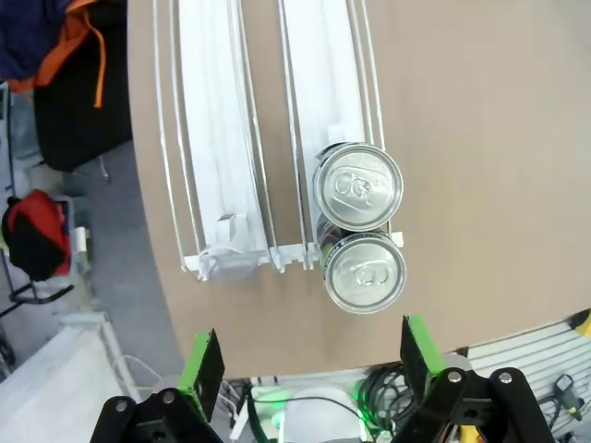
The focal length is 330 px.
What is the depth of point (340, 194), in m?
0.203
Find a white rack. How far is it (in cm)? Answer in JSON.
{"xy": [331, 83], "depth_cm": 31.7}
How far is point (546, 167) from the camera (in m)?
0.337
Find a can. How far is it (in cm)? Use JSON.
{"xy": [357, 179], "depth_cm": 20.1}
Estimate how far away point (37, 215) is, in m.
1.035
